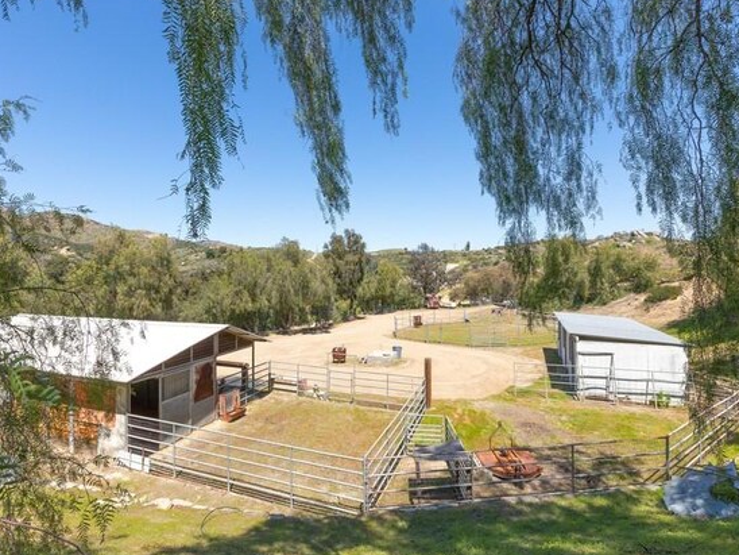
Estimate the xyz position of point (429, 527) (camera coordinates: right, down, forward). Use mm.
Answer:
(956, 3994, 7497)

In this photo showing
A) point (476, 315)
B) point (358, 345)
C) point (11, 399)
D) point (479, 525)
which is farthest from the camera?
point (476, 315)

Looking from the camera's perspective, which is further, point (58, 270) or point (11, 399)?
point (58, 270)

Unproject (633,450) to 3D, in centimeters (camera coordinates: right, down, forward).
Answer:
(630, 413, 1136)

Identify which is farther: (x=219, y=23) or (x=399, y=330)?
(x=399, y=330)

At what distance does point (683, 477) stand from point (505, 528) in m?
3.84

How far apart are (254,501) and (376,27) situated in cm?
867

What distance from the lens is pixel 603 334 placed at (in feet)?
56.4

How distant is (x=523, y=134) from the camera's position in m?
4.05

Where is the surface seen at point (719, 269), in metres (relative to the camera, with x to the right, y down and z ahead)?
(2.47, -0.06, 3.38)

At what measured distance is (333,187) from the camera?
9.73 ft

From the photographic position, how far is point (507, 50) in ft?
13.3

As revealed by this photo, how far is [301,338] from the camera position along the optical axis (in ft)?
106

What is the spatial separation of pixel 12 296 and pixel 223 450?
9486 mm

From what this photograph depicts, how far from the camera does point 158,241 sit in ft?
75.9

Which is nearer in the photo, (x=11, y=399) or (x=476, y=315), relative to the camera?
(x=11, y=399)

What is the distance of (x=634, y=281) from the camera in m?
34.1

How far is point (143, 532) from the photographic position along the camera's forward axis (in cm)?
734

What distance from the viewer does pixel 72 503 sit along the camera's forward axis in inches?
102

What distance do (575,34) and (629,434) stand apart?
39.4ft

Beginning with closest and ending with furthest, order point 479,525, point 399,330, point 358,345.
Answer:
1. point 479,525
2. point 358,345
3. point 399,330

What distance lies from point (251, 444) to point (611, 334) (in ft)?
43.3

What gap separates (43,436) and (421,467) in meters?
8.93
